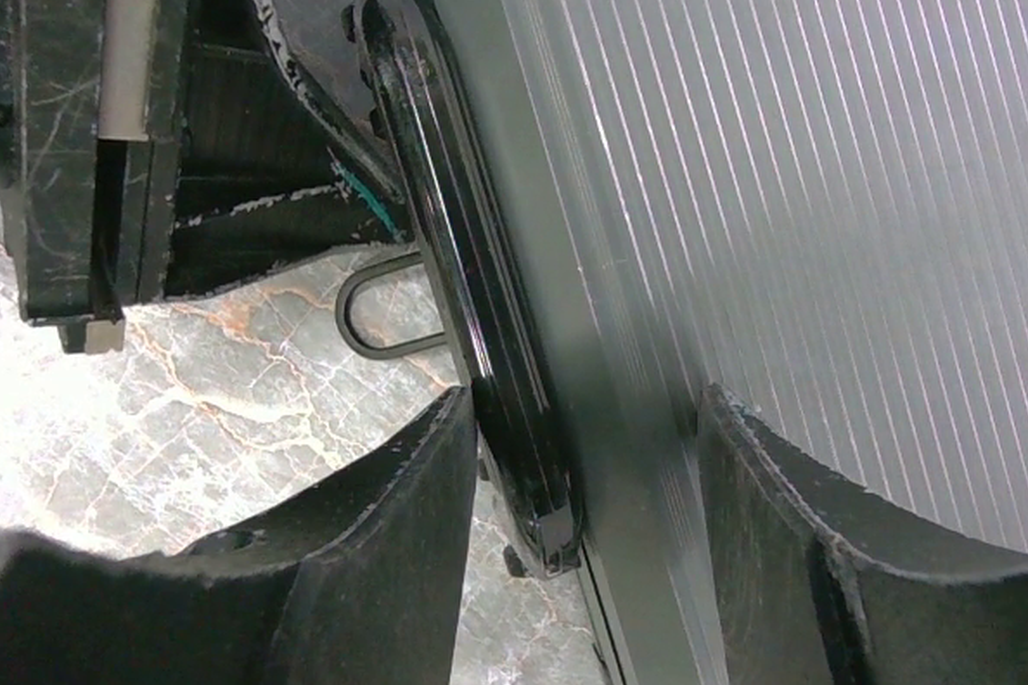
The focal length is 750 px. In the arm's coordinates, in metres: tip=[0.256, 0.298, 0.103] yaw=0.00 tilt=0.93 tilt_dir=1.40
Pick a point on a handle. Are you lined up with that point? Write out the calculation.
Handle: pixel (461, 331)
Spot straight below the gripper: (587, 397)
Offset right in the image: about -0.024 m
Offset up in the image: about 0.013 m
Image right, in the arm's axes = (cos(yaw), sin(yaw)) = (cos(0.00), sin(0.00)) = (1.000, 0.000)
Image up, in the arm's axes = (-sin(yaw), cos(yaw)) = (0.000, 1.000)
Move = offset right * image right + offset up * image up = -0.024 * (1.000, 0.000) + 0.013 * (0.000, 1.000) = (-0.024, 0.013) m
Target = tip + move = (0.256, 0.298) + (-0.024, 0.013) = (0.232, 0.311) m
Length of the move = sqrt((-0.024)^2 + 0.013^2) = 0.027 m
Lined up (within 0.02 m)? 0.027 >= 0.02, so no
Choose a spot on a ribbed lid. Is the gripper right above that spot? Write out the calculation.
Ribbed lid: pixel (938, 208)
Spot straight below the gripper: (587, 397)
Offset right in the image: about 0.080 m
Offset up in the image: about 0.040 m
Image right, in the arm's axes = (cos(yaw), sin(yaw)) = (cos(0.00), sin(0.00)) = (1.000, 0.000)
Image up, in the arm's axes = (-sin(yaw), cos(yaw)) = (0.000, 1.000)
Move = offset right * image right + offset up * image up = 0.080 * (1.000, 0.000) + 0.040 * (0.000, 1.000) = (0.080, 0.040) m
Target = tip + move = (0.256, 0.298) + (0.080, 0.040) = (0.336, 0.338) m
Length of the move = sqrt(0.080^2 + 0.040^2) = 0.089 m
Lined up (within 0.02 m)? 0.089 >= 0.02, so no
